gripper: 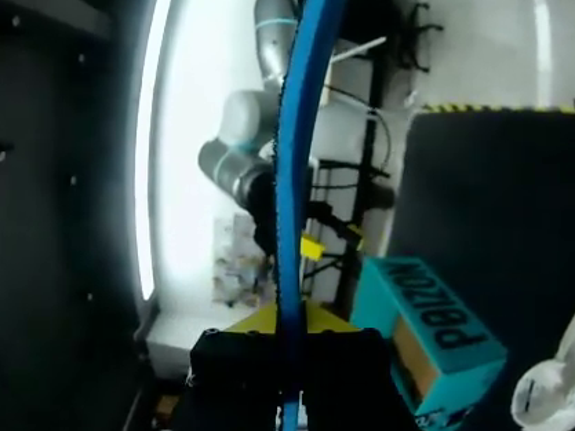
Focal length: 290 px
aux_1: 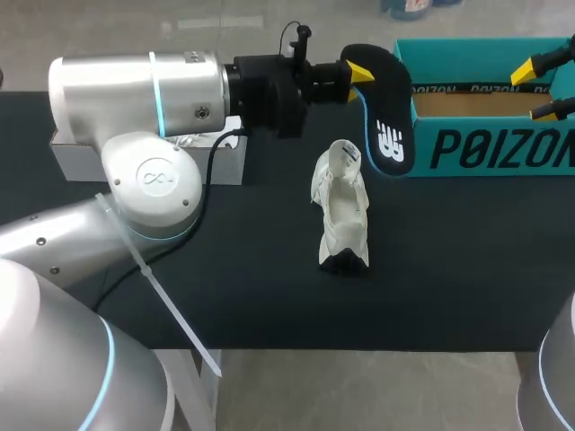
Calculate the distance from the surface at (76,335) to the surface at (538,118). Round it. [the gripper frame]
4.0 m
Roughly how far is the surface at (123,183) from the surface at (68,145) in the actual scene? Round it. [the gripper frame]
0.8 m
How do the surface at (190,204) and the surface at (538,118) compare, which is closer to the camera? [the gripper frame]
the surface at (538,118)
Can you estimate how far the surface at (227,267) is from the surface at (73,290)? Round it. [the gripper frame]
1.9 m
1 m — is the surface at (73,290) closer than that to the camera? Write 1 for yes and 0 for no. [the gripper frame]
0
